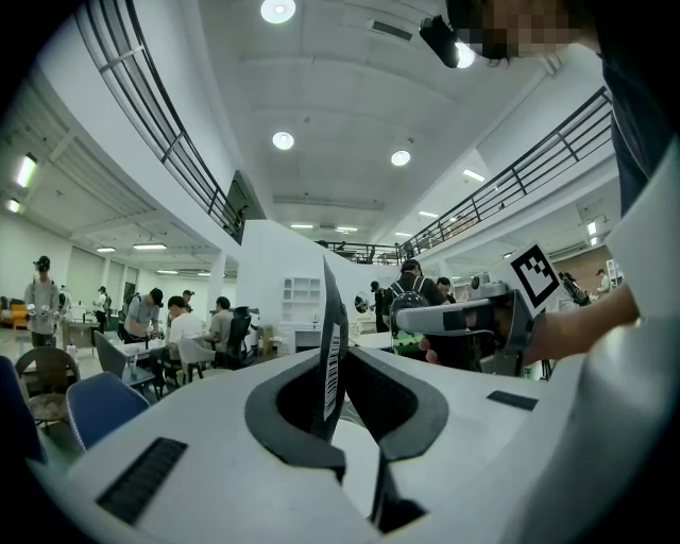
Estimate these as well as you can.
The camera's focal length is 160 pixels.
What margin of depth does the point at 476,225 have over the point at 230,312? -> 1.02 m.
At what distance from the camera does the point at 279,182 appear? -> 6.37 m.
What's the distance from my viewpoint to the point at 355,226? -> 10.34 m.
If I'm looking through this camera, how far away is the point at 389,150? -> 4.78 m.
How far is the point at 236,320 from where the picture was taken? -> 2.13 m.
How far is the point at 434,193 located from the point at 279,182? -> 7.11 m.
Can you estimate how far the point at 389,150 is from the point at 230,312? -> 6.56 m.
